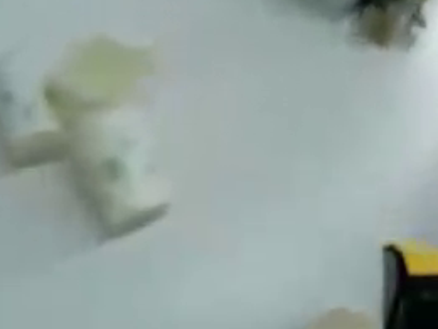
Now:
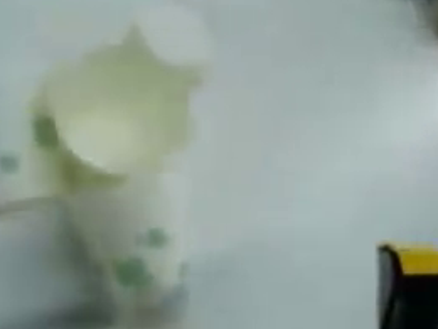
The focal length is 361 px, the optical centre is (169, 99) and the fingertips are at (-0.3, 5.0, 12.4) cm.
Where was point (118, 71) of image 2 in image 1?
[95, 52]
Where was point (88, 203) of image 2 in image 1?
[82, 131]
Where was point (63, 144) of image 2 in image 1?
[63, 91]
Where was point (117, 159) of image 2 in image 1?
[98, 96]
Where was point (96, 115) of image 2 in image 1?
[83, 73]
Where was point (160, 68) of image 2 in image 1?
[124, 50]
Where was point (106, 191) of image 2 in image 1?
[94, 118]
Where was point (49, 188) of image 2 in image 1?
[57, 126]
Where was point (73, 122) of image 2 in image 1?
[69, 78]
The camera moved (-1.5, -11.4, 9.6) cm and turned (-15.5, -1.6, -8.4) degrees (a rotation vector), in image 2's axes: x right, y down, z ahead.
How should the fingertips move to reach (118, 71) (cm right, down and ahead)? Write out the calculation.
Same point in image 1: (95, 52)
Lens distortion: small
With the camera's turn undone = (95, 52) rotated by (15.5, 1.6, 8.4) degrees = (116, -64)
Disparity in y = -64 - 71 = -135 px
Pixels from centre = -64 - 99 = -163 px
Depth = (focal length × move down - pixels from centre × move ahead) / disparity = (361 × (-11.4) - (-163) × 9.6) / (-135) = (-4115.4 - (-1564.8)) / (-135) = -2550.6 / (-135) = 18.9 cm
Right of the camera = (x - centre x) × depth / focal length = (118 - 169) × 18.9 / 361 = -2.7 cm
Down from the camera = (y - centre y) × depth / focal length = (71 - 99) × 18.9 / 361 = -1.5 cm
From the fingertips = (right, down, depth) - fingertips = (-2.7, -1.5, 18.9) - (-0.3, 5.0, 12.4) = (-2.4, -6.5, 6.5) cm
Is that point where the fingertips would close? no
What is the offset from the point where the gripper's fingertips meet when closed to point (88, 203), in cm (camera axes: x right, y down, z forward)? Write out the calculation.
Same point in image 1: (82, 131)
Lens distortion: small
With the camera's turn undone = (82, 131) rotated by (15.5, 1.6, 8.4) degrees = (95, 20)
Disparity in y = 20 - 203 = -183 px
Pixels from centre = 20 - 99 = -79 px
Depth = (focal length × move down - pixels from centre × move ahead) / disparity = (361 × (-11.4) - (-79) × 9.6) / (-183) = (-4115.4 - (-758.4)) / (-183) = -3357 / (-183) = 18.3 cm
Right of the camera ≈ -4.3 cm
Down from the camera ≈ 5.5 cm
From the fingertips = (right, down, depth) - fingertips = (-4.3, 5.5, 18.3) - (-0.3, 5.0, 12.4) = (-4.0, 0.5, 5.9) cm
Is that point where the fingertips would close? no
